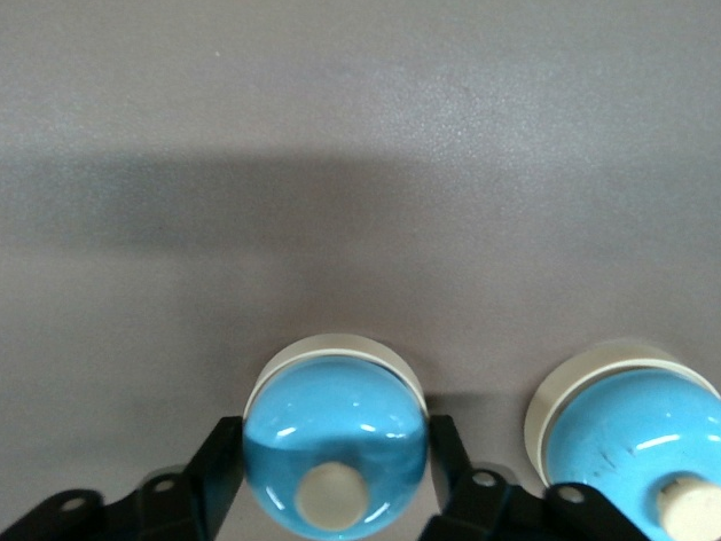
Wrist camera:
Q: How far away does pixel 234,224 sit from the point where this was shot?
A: 14.6 cm.
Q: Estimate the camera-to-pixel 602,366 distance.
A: 14.2 cm.
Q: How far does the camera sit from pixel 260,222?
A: 14.5 cm.
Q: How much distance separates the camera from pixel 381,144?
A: 13.9 cm.
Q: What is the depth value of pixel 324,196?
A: 14.3 cm.
